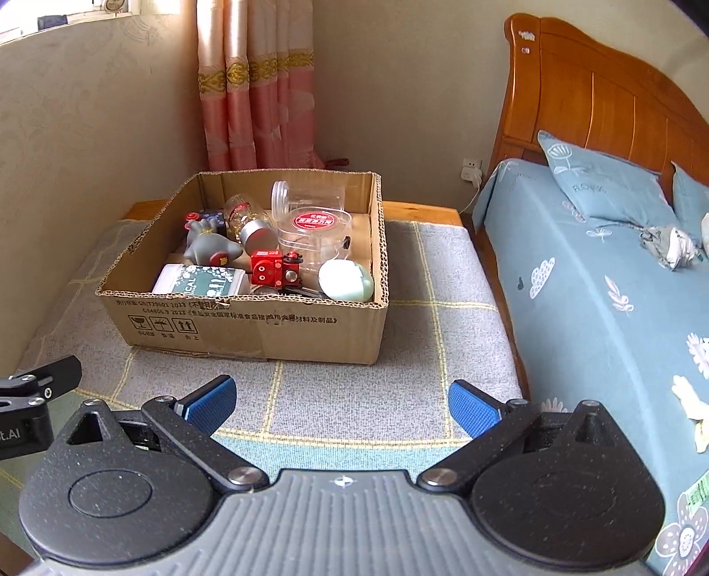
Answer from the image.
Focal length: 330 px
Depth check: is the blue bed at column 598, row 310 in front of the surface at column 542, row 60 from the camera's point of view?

yes

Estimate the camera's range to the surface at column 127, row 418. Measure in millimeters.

Estimated at 78 mm.

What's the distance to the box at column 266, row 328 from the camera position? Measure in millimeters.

About 252 mm from the camera.

